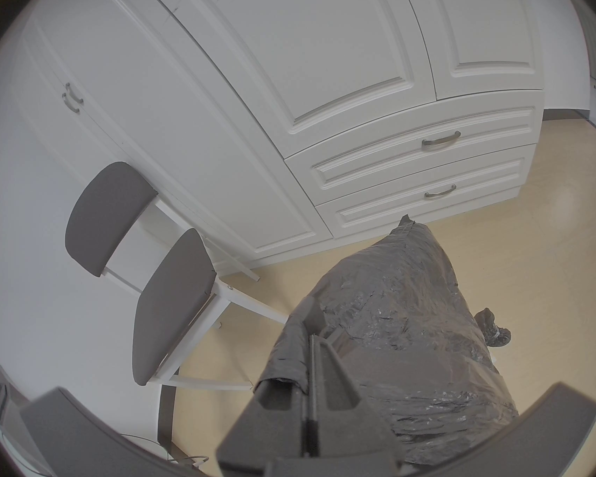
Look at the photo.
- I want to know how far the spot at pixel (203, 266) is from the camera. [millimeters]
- roughly 387 millimeters
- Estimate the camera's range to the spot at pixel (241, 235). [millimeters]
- roughly 718 millimeters
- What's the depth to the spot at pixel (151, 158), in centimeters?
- roughly 43.3 centimeters
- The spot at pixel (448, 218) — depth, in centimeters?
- roughly 56.2 centimeters
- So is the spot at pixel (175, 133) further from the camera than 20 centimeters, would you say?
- yep
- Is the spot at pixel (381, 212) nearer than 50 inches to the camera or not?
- yep
